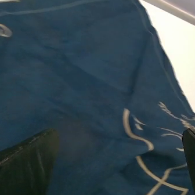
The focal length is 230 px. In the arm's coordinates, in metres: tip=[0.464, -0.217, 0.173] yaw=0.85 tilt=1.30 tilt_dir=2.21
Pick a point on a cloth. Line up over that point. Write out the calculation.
Cloth: at (58, 81)
Where the gripper would land: (46, 157)
Offset right in the image ≈ 0.003 m
Offset up in the image ≈ 0.100 m
Image right, in the arm's axes = (cos(yaw), sin(yaw)) = (cos(0.85), sin(0.85)) = (0.660, 0.751)
Image up, in the arm's axes = (-sin(yaw), cos(yaw)) = (-0.751, 0.660)
Move = offset right × image right + offset up × image up = 0.003 × (0.660, 0.751) + 0.100 × (-0.751, 0.660) = (-0.073, 0.068) m
Target = tip + move = (0.464, -0.217) + (-0.073, 0.068) = (0.391, -0.149) m
Length of the move = √((-0.073)² + 0.068²) = 0.100 m
Lined up before the move (within 0.02 m)? 0.100 ≥ 0.02, so no
